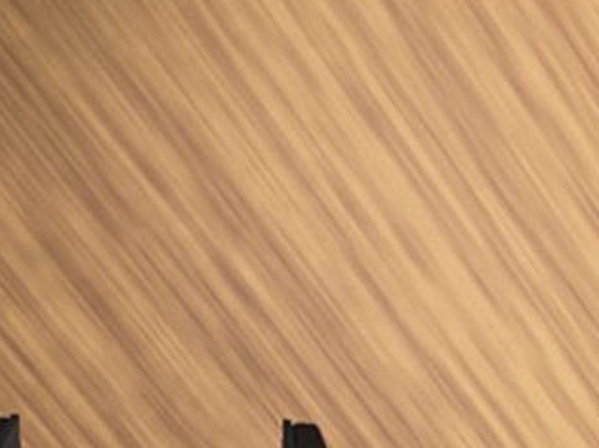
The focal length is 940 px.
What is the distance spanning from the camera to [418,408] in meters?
0.289

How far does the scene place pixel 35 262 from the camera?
0.271 metres

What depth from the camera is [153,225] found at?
270mm

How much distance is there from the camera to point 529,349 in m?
0.286

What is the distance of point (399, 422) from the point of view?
0.951 feet
